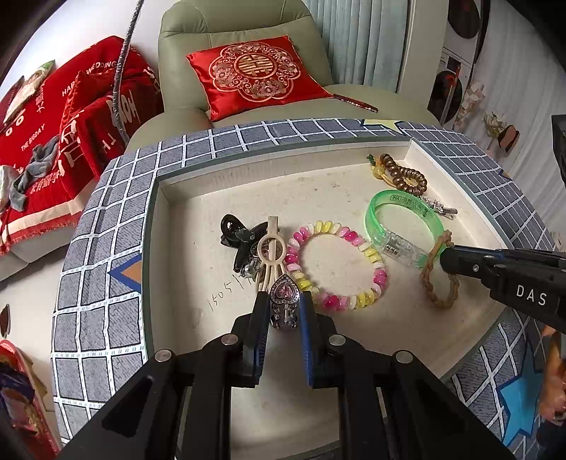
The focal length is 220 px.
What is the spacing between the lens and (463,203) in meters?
0.174

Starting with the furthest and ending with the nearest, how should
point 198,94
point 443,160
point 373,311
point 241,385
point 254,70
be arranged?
point 198,94
point 254,70
point 443,160
point 373,311
point 241,385

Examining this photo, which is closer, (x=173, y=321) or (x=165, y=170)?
(x=173, y=321)

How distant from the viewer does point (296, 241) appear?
0.497 ft

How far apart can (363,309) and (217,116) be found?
2.150 ft

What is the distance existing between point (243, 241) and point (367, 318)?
9.4cm

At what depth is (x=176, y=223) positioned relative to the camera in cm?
17.0

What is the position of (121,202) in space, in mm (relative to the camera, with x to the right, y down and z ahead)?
(-190, -45, 197)

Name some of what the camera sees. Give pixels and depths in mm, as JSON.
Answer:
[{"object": "small rigid heart pendant", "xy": [284, 297], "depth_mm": 129}]

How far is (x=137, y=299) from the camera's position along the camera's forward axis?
0.440 ft

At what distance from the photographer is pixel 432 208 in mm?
179

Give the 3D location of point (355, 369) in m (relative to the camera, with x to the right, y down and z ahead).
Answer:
(0.024, 0.044, 0.063)

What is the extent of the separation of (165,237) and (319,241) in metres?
0.120

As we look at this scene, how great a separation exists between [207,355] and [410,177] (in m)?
0.232

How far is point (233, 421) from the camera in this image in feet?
0.295

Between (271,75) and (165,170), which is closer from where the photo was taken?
(165,170)

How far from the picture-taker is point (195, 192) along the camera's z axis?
0.186m

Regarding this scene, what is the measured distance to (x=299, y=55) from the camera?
0.683 metres
